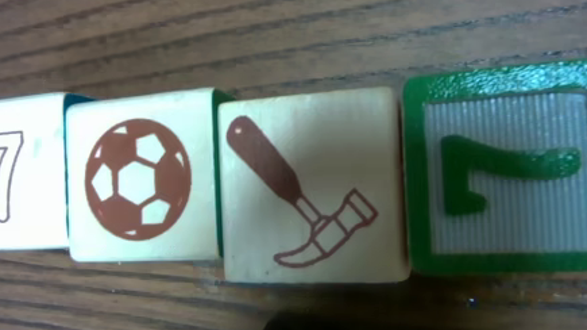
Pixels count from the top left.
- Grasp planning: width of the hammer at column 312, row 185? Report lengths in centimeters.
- 2.9 cm
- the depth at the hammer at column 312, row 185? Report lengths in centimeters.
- 6.9 cm
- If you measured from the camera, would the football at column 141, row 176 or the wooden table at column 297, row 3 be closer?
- the football
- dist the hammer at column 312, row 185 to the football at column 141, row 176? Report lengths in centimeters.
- 3.1 cm
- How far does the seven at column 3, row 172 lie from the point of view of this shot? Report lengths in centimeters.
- 8.4 cm
